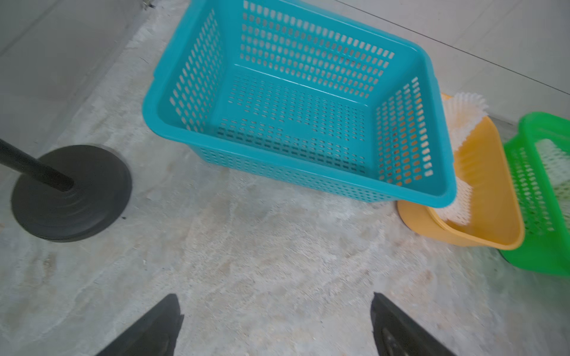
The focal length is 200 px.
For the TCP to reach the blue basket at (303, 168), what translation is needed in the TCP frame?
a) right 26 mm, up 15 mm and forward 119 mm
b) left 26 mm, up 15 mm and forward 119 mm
a
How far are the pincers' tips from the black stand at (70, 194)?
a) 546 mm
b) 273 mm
b
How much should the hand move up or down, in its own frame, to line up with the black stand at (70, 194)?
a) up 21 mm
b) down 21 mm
b
